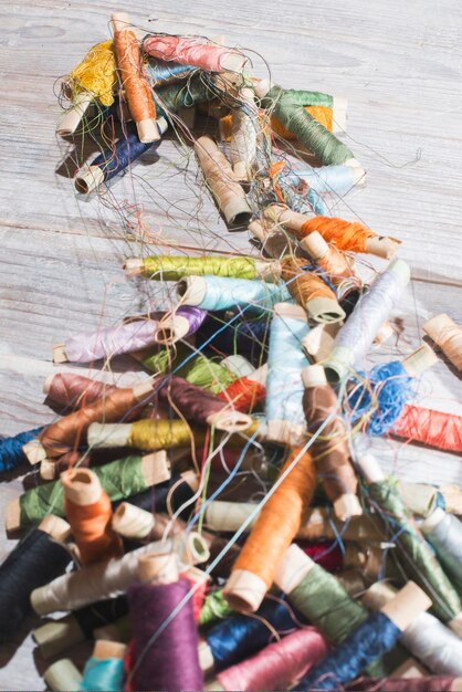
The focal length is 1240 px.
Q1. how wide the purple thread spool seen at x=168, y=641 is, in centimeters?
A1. 2.2 centimeters.

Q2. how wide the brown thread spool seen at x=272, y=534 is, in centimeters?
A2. 1.4 centimeters.

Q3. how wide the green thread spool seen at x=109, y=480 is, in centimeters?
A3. 1.4 centimeters.

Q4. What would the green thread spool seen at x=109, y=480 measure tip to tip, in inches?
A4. 2.5 inches.

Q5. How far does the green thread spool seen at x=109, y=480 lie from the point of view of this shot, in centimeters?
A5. 47.5 centimeters.

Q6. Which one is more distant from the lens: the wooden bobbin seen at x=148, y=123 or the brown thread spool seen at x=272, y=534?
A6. The wooden bobbin.

